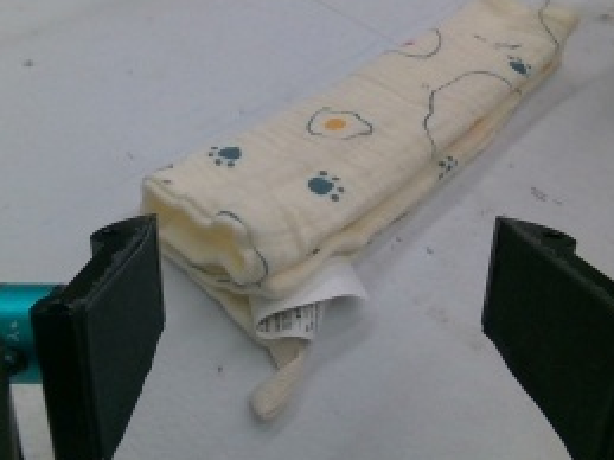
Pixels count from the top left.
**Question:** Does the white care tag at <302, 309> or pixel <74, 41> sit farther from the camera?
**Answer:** pixel <74, 41>

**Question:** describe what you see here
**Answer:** a folded cream cloth with a printed pattern and a white tag lies on a pale surface, with two black gripper jaws in the foreground.

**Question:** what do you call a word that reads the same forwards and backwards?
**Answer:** it's called a palindrome.

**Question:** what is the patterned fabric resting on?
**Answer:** a whitish flat surface

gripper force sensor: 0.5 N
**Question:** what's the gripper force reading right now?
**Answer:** the gripper force sensor reads 0.5 N.

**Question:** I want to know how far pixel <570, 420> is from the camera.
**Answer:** 0.081 meters

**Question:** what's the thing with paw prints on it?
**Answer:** a folded cloth

